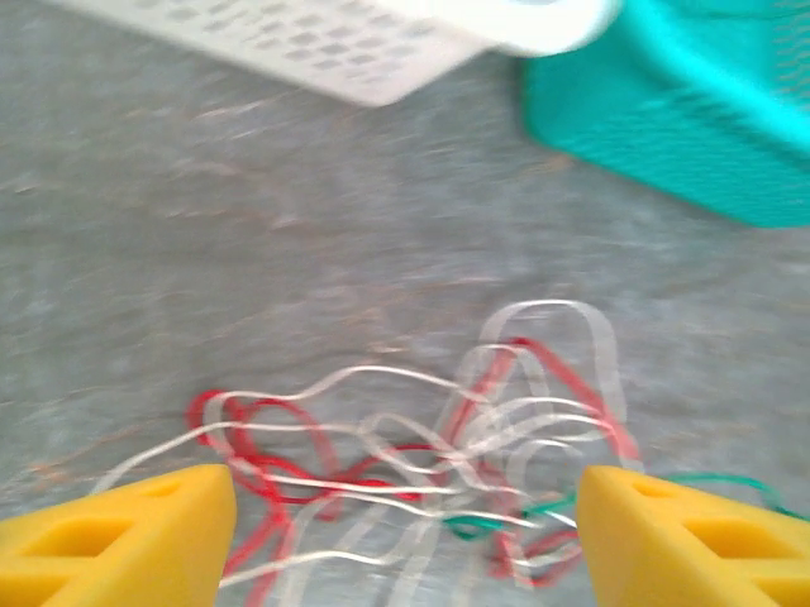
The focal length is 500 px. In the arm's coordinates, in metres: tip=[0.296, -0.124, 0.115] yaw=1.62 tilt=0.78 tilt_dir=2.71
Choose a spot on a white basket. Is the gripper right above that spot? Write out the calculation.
White basket: pixel (361, 51)
Going straight down, the gripper lands at: (292, 452)
Offset right in the image ≈ 0.010 m
Offset up in the image ≈ 0.141 m
Image right, in the arm's axes = (cos(yaw), sin(yaw)) = (cos(1.62), sin(1.62)) = (-0.049, 0.999)
Image up, in the arm's axes = (-sin(yaw), cos(yaw)) = (-0.999, -0.049)
Move = offset right × image right + offset up × image up = 0.010 × (-0.049, 0.999) + 0.141 × (-0.999, -0.049) = (-0.141, 0.003) m
Target = tip + move = (0.296, -0.124) + (-0.141, 0.003) = (0.155, -0.121) m
Distance to move = √((-0.141)² + 0.003²) = 0.141 m
Lined up (within 0.02 m)? 0.141 ≥ 0.02, so no
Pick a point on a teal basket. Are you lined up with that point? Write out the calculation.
Teal basket: pixel (687, 100)
Going straight down, the gripper lands at: (292, 452)
Offset right in the image ≈ 0.129 m
Offset up in the image ≈ 0.129 m
Image right, in the arm's axes = (cos(yaw), sin(yaw)) = (cos(1.62), sin(1.62)) = (-0.049, 0.999)
Image up, in the arm's axes = (-sin(yaw), cos(yaw)) = (-0.999, -0.049)
Move = offset right × image right + offset up × image up = 0.129 × (-0.049, 0.999) + 0.129 × (-0.999, -0.049) = (-0.135, 0.123) m
Target = tip + move = (0.296, -0.124) + (-0.135, 0.123) = (0.161, -0.001) m
Distance to move = √((-0.135)² + 0.123²) = 0.183 m
Lined up (within 0.02 m)? 0.183 ≥ 0.02, so no
